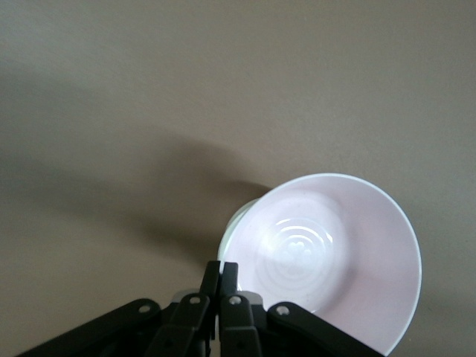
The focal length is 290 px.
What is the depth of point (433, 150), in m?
0.318
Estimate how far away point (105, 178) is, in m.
0.266
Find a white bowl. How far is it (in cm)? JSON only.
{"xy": [326, 243], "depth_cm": 18.9}
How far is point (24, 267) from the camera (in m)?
0.268
